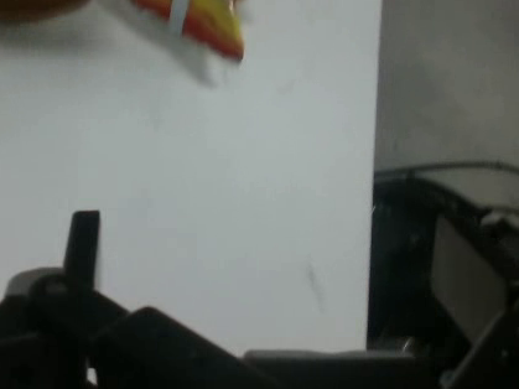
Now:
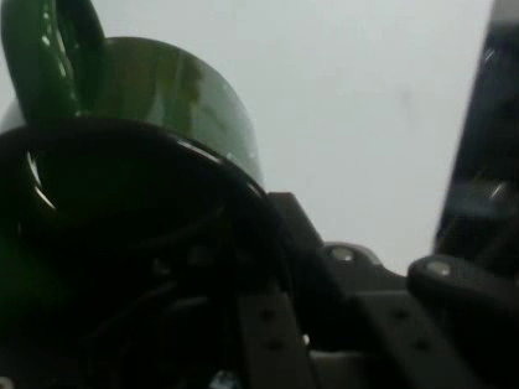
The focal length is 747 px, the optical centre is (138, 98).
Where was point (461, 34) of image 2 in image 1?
[353, 201]
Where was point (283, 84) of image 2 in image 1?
[198, 271]
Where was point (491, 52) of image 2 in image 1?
[373, 208]
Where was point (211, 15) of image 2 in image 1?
[119, 209]
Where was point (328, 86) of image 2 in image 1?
[242, 266]
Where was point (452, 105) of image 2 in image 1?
[359, 272]
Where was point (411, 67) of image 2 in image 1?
[315, 238]
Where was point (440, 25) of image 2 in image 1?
[333, 195]
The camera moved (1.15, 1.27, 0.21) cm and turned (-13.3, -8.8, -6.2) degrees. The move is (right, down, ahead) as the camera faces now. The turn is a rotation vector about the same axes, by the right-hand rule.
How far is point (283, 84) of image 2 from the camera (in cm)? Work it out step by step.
Same point in image 1: (198, 271)
Lens distortion: small
With the camera's turn undone = (198, 271) rotated by (13.3, 8.8, 6.2) degrees = (303, 108)
Disparity in y = 108 - 84 = 24 px
Pixels from centre = 108 - 98 = 10 px
Depth = (focal length * move down - pixels from centre * move ahead) / disparity = (747 * 1.27 - 10 * 0.21) / 24 = (948.69 - 2.1) / 24 = 946.59 / 24 = 39.4 cm
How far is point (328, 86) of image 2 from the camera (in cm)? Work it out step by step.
Same point in image 1: (242, 266)
Lens distortion: small
With the camera's turn undone = (242, 266) rotated by (13.3, 8.8, 6.2) degrees = (349, 109)
Disparity in y = 109 - 86 = 23 px
Pixels from centre = 109 - 98 = 11 px
Depth = (focal length * move down - pixels from centre * move ahead) / disparity = (747 * 1.27 - 11 * 0.21) / 23 = (948.69 - 2.31) / 23 = 946.38 / 23 = 41.1 cm
